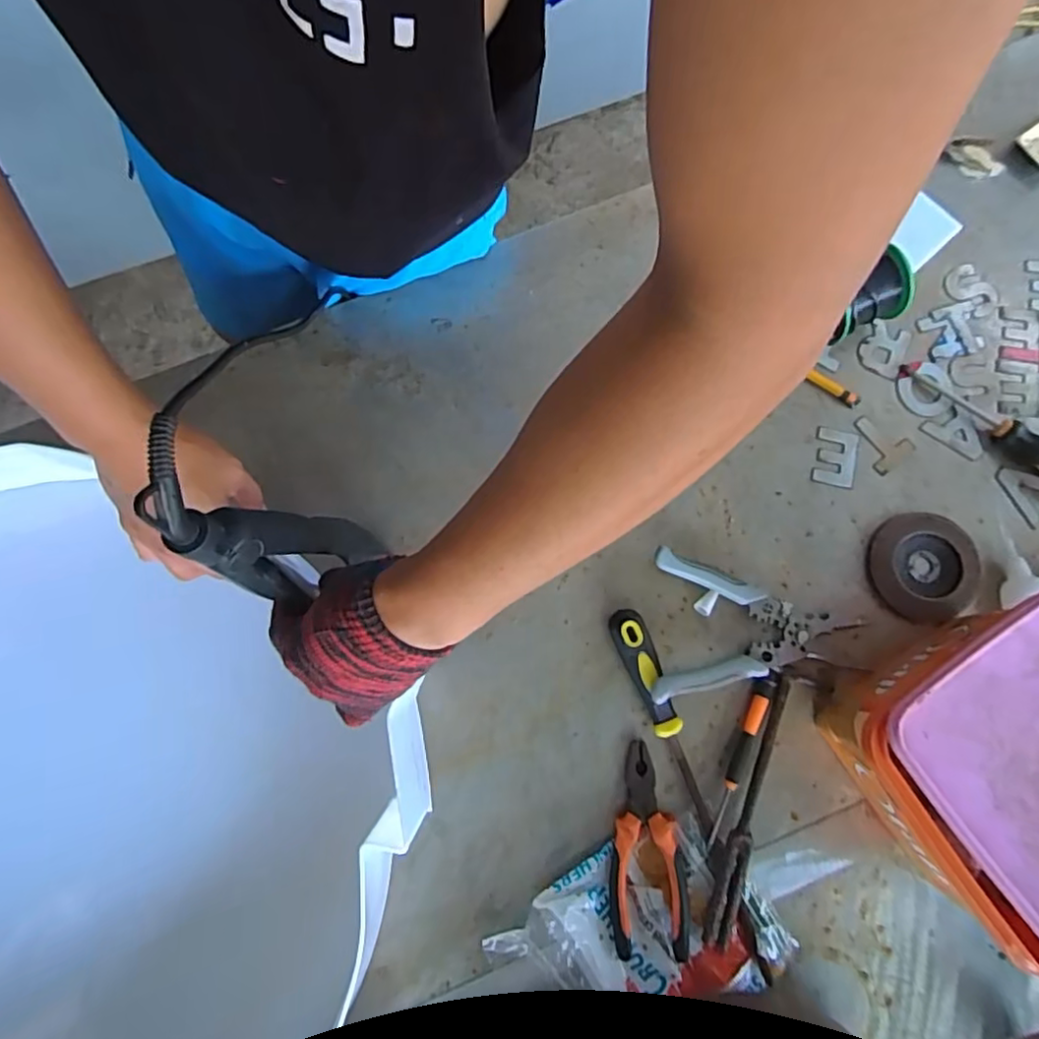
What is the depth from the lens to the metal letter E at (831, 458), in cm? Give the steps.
Edge pixels: (839, 430), (832, 487)
Physical size across the line of sight: about 5.3 cm
Size in the image = sqrt((839 - 832)^2 + (487 - 430)^2) = 57 px
Focal length: about 620 px
Distance from the camera = focal length * physical size / size in the image = 620 * 5.3 / 57 = 57.6 cm
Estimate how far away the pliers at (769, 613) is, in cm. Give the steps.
Edge pixels: (651, 693), (861, 623)
Physical size across the line of sight: about 18.9 cm
Size in the image = sqrt((861 - 651)^2 + (693 - 623)^2) = 221 px
Distance from the camera = focal length * physical size / size in the image = 620 * 18.9 / 221 = 53.0 cm
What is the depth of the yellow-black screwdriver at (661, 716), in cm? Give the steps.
Edge pixels: (613, 611), (712, 828)
Physical size across the line of sight: about 19.9 cm
Size in the image = sqrt((712 - 613)^2 + (828 - 611)^2) = 239 px
Distance from the camera = focal length * physical size / size in the image = 620 * 19.9 / 239 = 51.6 cm
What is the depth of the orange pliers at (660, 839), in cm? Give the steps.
Edge pixels: (630, 741), (629, 960)
Physical size across the line of sight: about 17.5 cm
Size in the image = sqrt((630 - 629)^2 + (960 - 741)^2) = 219 px
Distance from the camera = focal length * physical size / size in the image = 620 * 17.5 / 219 = 49.5 cm
